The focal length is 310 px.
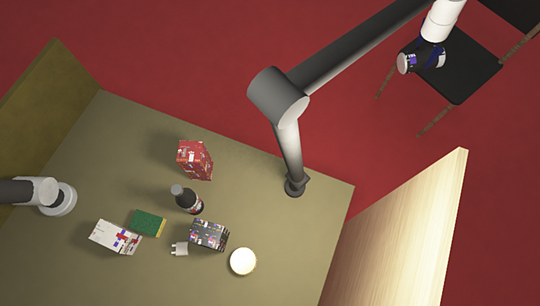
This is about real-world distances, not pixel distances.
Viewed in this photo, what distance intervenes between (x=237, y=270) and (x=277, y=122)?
708 millimetres

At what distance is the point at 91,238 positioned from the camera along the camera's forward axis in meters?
0.929

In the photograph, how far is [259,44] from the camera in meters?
2.323

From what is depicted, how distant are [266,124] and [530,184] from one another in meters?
1.707

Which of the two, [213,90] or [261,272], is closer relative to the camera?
[261,272]

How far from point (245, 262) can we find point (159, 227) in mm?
299

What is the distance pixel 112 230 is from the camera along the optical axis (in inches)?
36.89

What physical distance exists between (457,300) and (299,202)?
50.85 inches

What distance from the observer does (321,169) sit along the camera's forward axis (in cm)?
196.7

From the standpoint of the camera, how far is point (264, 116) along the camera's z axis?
2.103 meters

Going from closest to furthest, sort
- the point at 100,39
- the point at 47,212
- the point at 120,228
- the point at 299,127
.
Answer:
1. the point at 120,228
2. the point at 47,212
3. the point at 299,127
4. the point at 100,39

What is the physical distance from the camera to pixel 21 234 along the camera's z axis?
1.021 m

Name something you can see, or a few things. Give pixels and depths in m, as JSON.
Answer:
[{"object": "charger", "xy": [181, 248], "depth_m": 0.984}, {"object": "box", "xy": [195, 160], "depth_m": 0.910}, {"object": "can", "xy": [418, 60], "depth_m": 0.918}]

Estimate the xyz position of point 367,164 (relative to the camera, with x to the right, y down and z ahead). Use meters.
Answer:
(0.622, 0.071, 1.980)

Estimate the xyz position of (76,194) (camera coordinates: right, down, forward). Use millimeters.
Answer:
(-665, 141, 1060)

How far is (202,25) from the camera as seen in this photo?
93.94 inches

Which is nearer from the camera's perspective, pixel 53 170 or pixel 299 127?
pixel 53 170

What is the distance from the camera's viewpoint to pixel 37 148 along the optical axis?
3.446 feet
